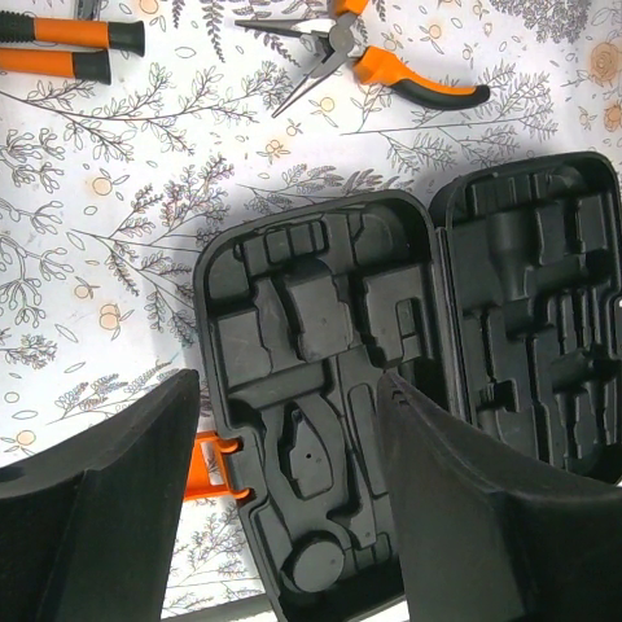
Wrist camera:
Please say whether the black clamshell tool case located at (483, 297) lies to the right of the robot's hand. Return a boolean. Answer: true
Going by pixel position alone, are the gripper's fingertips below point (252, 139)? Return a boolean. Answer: true
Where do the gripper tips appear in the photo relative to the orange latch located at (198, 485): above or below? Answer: above
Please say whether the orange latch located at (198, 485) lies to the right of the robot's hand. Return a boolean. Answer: false
